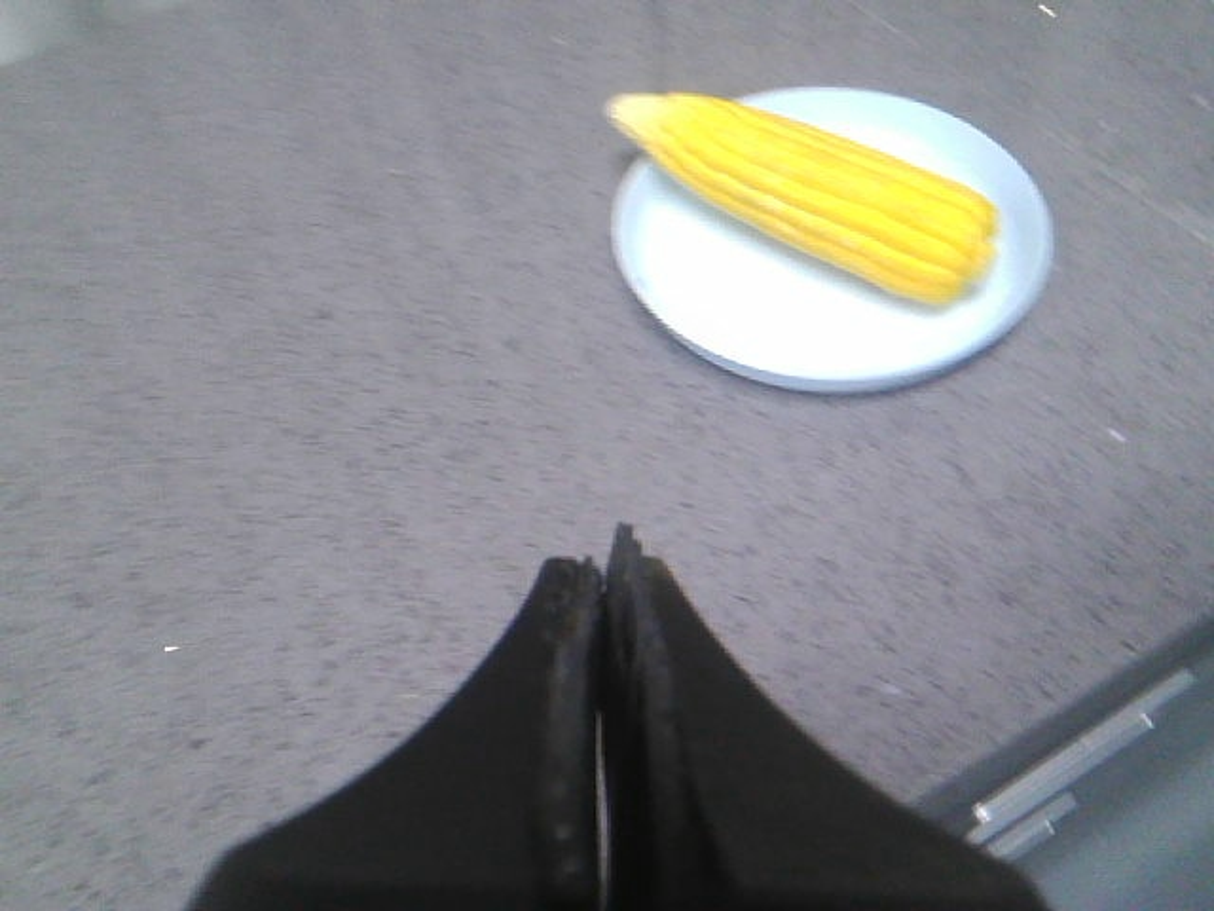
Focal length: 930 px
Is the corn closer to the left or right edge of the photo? right
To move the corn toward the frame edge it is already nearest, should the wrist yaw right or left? left
